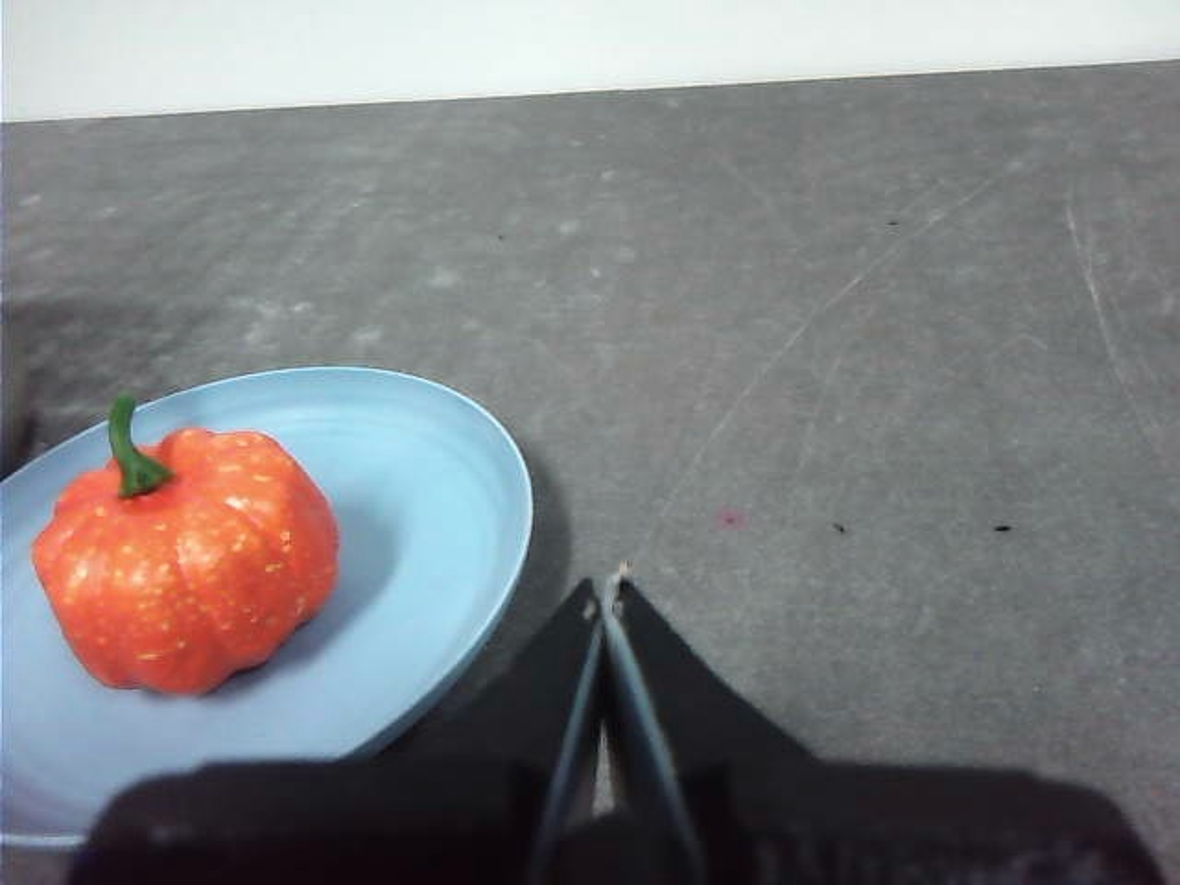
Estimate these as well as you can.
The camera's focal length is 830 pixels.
Would the pumpkin @ <188, 554> make it through a 17cm-wide passage? Yes.
between the plate @ <436, 498> and the pumpkin @ <188, 554> which is further from camera plate
Now find how far the pumpkin @ <188, 554> is from the plate @ <436, 498>. I need it in centimeters. Leave out the unit. 9.8
